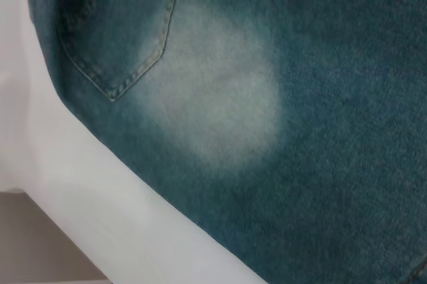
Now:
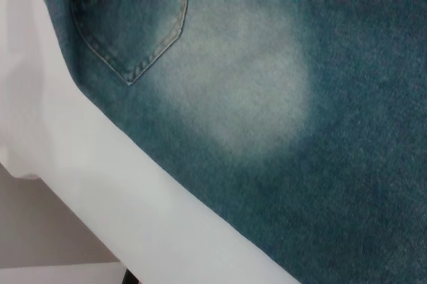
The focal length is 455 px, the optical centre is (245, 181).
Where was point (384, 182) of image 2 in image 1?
[347, 190]
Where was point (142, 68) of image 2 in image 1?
[125, 86]
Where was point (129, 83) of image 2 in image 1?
[112, 99]
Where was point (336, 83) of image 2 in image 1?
[304, 100]
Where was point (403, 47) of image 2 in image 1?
[363, 67]
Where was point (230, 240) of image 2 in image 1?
[207, 248]
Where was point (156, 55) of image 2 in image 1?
[139, 74]
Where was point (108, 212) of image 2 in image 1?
[90, 224]
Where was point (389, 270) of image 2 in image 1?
[352, 271]
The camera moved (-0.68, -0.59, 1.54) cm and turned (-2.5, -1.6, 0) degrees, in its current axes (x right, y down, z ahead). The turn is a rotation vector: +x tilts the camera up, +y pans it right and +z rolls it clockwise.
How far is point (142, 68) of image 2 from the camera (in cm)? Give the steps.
In image 1: (125, 86)
Lens distortion: small
With the camera's turn undone = (125, 86) rotated by (2.5, 1.6, 0) degrees = (137, 66)
Disparity in x = 137 - 142 = -5 px, too small to triangulate
Depth by eye ≈ 34.1 cm
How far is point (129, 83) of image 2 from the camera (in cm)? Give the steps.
In image 1: (112, 99)
Lens distortion: small
With the camera's turn undone = (112, 99) rotated by (2.5, 1.6, 0) degrees = (125, 79)
Disparity in x = 125 - 129 = -4 px, too small to triangulate
Depth by eye ≈ 34.9 cm
